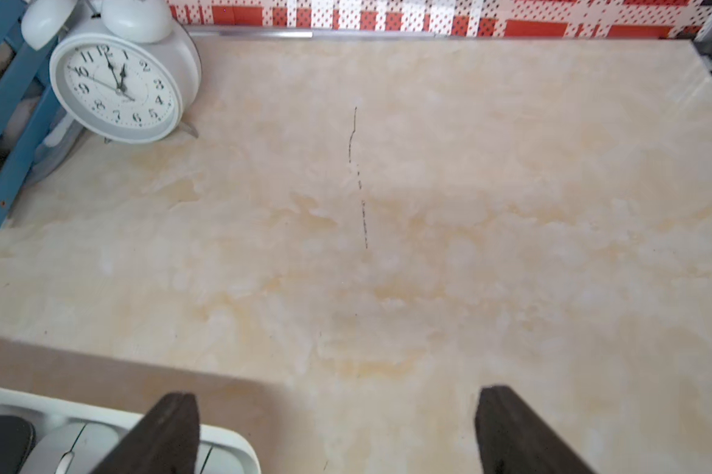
Query: How much do the fingers need to go left or right to get in line with the white alarm clock near <123, 64> in cm? Round it. Format: JSON Use signs: + is right.
Result: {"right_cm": -17}
Query: How far is it, along the gripper's heading, from the fingertips to the white alarm clock near <123, 64> in cm? Round it. Format: JSON
Result: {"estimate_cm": 28}
